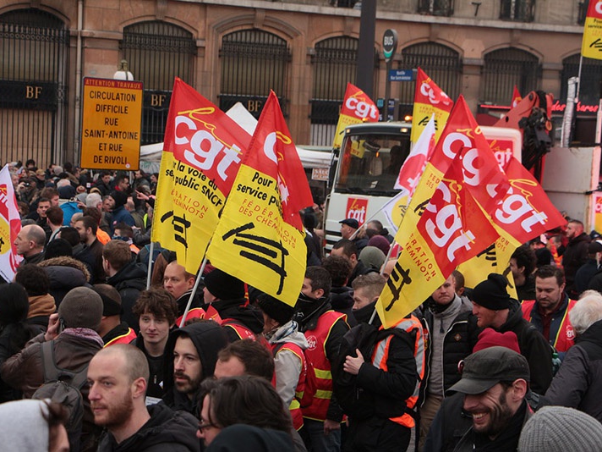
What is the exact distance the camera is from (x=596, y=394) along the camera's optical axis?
4.61m

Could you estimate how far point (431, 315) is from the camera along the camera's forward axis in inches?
249

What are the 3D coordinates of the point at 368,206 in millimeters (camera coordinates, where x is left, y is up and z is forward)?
(-1067, 302, 15323)

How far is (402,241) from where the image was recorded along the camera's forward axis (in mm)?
6249

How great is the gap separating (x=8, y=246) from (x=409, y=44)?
25333mm

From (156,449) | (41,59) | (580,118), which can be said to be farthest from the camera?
(41,59)

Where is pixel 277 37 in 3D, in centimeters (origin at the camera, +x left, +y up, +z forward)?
(75, 607, 3110)

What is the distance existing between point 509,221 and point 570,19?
88.1 feet

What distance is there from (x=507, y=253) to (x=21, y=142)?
23.5 meters

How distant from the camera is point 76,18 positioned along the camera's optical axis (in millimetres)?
28936

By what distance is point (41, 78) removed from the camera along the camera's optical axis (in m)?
28.8

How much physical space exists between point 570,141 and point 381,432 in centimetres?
1259

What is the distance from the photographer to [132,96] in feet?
37.9

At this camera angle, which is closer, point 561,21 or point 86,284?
point 86,284

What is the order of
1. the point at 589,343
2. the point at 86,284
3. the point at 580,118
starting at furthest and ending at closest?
the point at 580,118 → the point at 86,284 → the point at 589,343

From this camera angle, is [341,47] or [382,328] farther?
[341,47]

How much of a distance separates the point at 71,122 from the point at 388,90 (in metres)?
12.6

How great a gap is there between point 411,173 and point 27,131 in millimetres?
20703

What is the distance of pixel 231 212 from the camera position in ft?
18.3

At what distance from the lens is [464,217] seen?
5932mm

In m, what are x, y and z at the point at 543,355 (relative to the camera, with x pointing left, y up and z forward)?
(-1.35, -0.72, 5.40)

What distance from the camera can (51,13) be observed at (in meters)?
29.0

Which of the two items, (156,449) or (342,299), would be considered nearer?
(156,449)
